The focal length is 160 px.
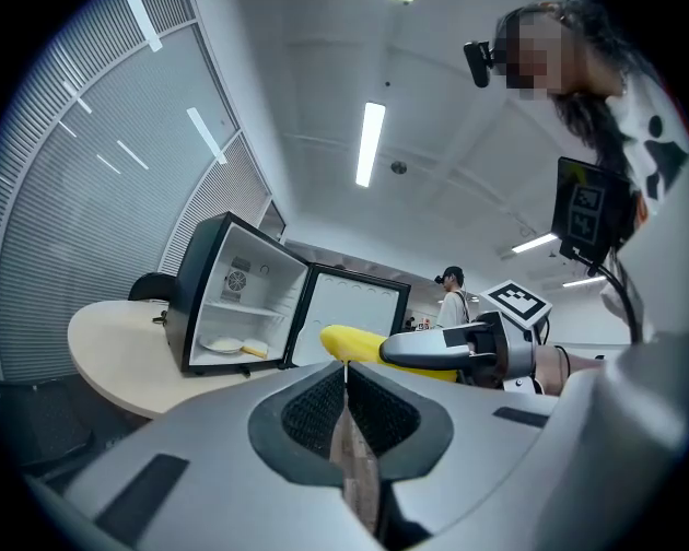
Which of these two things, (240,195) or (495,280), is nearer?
(240,195)

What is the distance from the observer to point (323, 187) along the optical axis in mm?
3405

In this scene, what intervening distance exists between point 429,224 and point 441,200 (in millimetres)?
601

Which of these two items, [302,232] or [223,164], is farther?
[302,232]

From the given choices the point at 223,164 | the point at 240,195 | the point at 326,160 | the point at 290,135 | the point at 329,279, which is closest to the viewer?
the point at 329,279

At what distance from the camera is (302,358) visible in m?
0.58

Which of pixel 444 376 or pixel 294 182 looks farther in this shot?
pixel 294 182

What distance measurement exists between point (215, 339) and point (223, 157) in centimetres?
170.2

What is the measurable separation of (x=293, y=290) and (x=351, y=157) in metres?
2.82

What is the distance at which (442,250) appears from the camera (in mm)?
3297

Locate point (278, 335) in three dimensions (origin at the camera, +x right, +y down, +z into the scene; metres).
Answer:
(-0.288, 0.260, 0.667)

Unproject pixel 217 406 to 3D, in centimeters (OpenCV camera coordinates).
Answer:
(-5.2, 5.3, 4.6)

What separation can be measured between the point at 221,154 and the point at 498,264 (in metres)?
5.60

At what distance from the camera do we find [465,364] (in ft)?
0.36

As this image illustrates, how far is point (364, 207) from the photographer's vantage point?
3.40 metres

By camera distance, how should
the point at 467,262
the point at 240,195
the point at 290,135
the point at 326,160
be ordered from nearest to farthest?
the point at 240,195, the point at 290,135, the point at 326,160, the point at 467,262

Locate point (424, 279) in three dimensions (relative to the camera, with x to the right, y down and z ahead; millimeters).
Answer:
(1710, 80, 3309)

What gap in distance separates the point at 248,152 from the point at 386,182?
7.924ft

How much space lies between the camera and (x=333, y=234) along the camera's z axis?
3366 mm

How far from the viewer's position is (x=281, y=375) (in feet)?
0.27

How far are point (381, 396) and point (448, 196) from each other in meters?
3.72

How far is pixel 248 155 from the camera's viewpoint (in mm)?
1500

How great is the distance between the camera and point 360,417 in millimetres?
88
